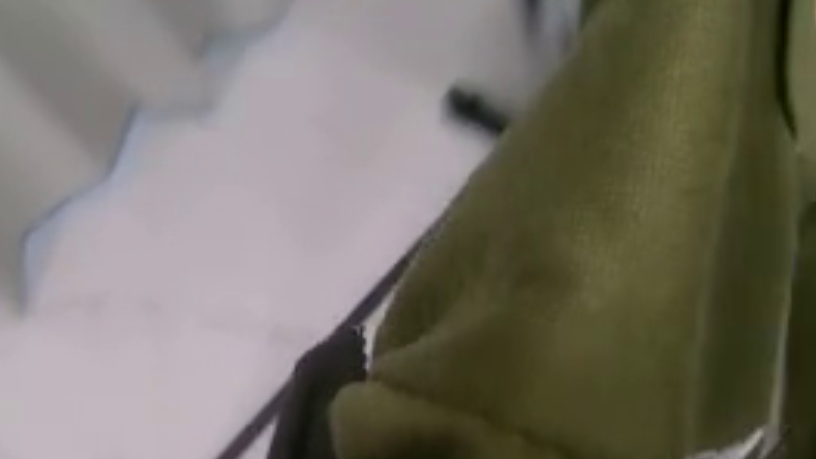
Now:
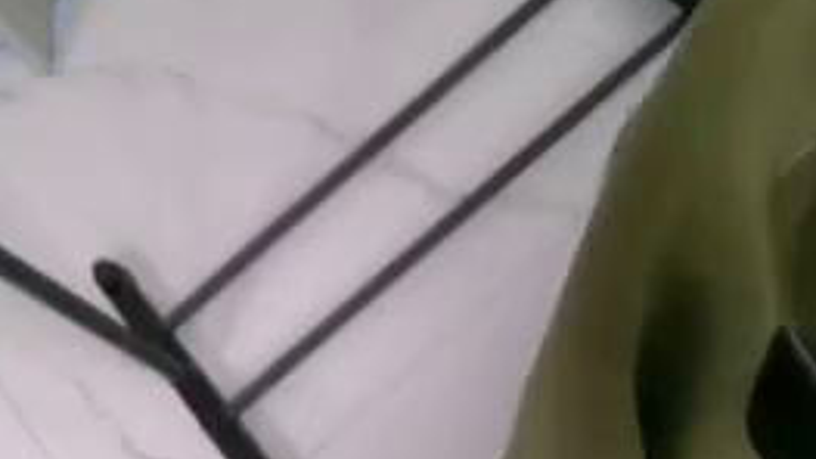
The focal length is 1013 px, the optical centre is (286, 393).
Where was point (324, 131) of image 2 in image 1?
[282, 341]
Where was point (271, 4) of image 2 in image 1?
[221, 232]
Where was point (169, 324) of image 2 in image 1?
out of view
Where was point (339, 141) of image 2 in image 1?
[296, 347]
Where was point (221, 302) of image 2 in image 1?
out of view
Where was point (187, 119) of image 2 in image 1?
[154, 343]
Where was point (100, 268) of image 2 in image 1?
out of view
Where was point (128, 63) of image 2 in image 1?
[95, 298]
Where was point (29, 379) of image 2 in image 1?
out of view
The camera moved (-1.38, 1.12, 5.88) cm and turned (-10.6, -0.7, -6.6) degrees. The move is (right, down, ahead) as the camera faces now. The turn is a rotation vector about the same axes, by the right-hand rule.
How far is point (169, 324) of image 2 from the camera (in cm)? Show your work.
Match in image 1: out of view, so can't triangulate
Estimated depth ≈ 122.0 cm
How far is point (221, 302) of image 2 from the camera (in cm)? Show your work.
Match in image 1: out of view, so can't triangulate
Estimated depth ≈ 121.0 cm
